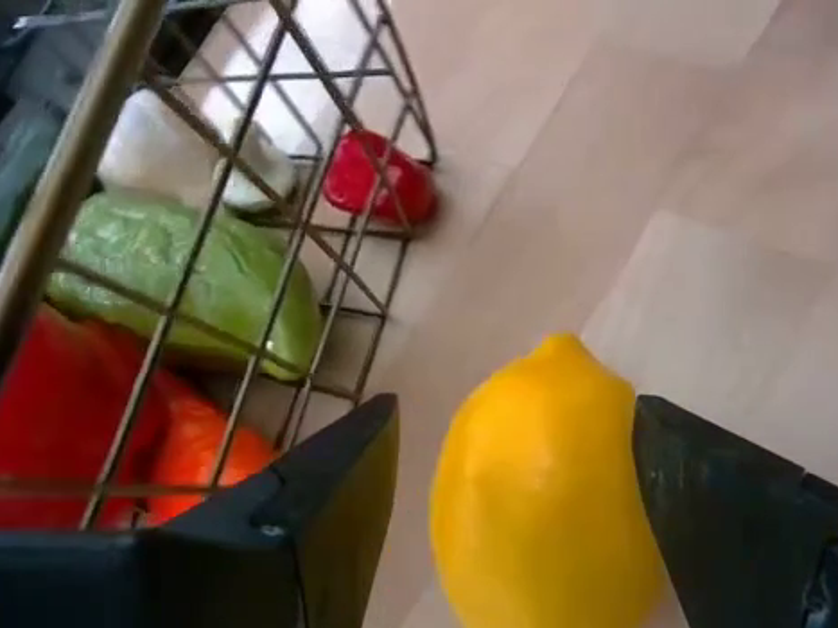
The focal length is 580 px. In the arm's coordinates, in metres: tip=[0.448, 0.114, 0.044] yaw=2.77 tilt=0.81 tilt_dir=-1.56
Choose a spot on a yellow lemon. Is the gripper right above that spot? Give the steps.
Yellow lemon: at (549, 485)
Going straight down, the gripper lands at: (507, 430)
Offset right in the picture ~ 0.007 m
Offset up in the picture ~ -0.010 m
Picture right, in the arm's axes = (cos(yaw), sin(yaw)) = (cos(2.77), sin(2.77)) = (-0.932, 0.363)
Picture up, in the arm's axes = (-sin(yaw), cos(yaw)) = (-0.363, -0.932)
Move = offset right * picture right + offset up * picture up = 0.007 * (-0.932, 0.363) + (-0.010) * (-0.363, -0.932) = (-0.003, 0.012) m
Goal = tip + move = (0.448, 0.114) + (-0.003, 0.012) = (0.445, 0.126) m
Length of the move = sqrt((-0.003)**2 + 0.012**2) = 0.012 m
Lined up (within 0.02 m)? 0.012 < 0.02, so yes
